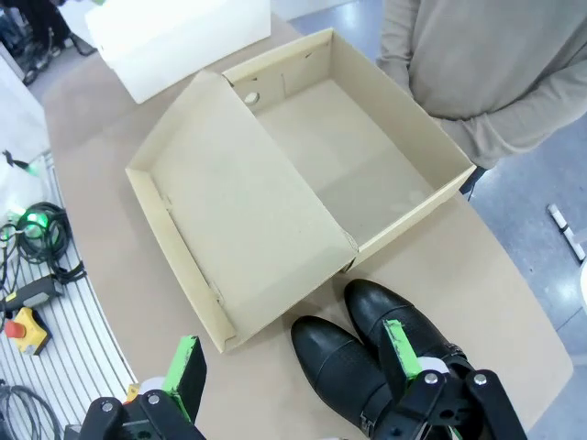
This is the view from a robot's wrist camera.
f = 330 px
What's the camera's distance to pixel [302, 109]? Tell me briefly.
57.9 centimeters.
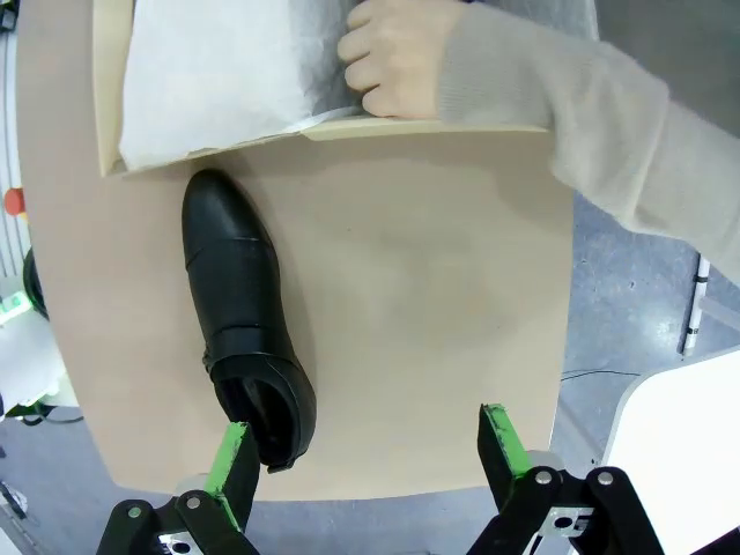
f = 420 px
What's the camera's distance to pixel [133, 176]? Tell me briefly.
36.2 centimeters.
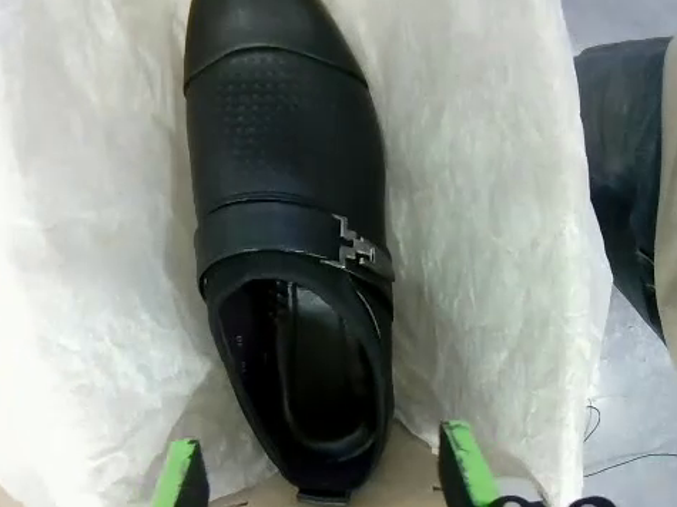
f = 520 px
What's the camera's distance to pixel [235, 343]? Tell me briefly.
20.7 centimeters.
